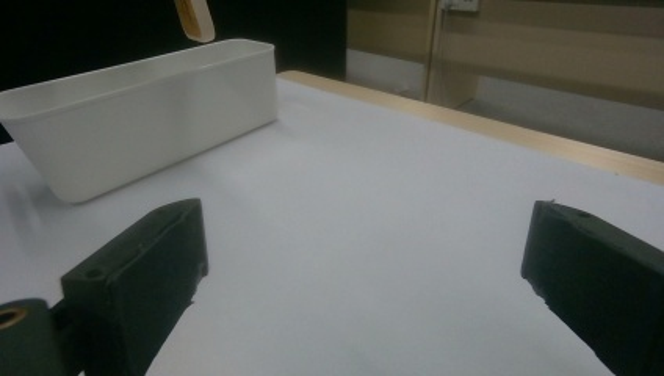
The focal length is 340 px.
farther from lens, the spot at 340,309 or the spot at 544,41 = The spot at 544,41.
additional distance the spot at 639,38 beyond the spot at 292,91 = 24.5 inches.
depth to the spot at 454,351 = 7.6 inches.
